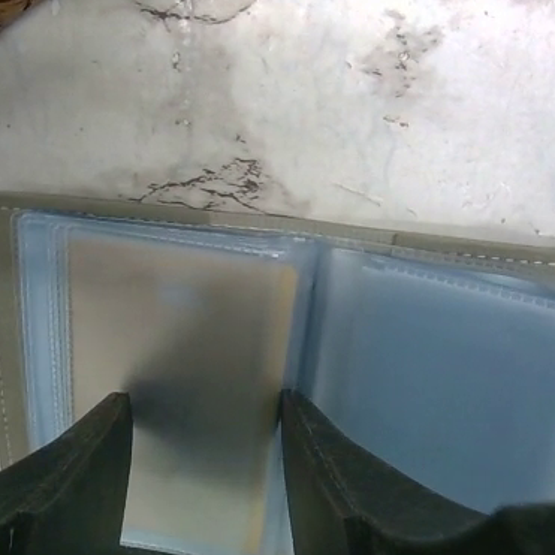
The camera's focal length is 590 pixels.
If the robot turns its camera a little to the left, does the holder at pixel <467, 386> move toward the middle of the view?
No
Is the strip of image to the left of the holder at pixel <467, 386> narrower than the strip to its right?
No
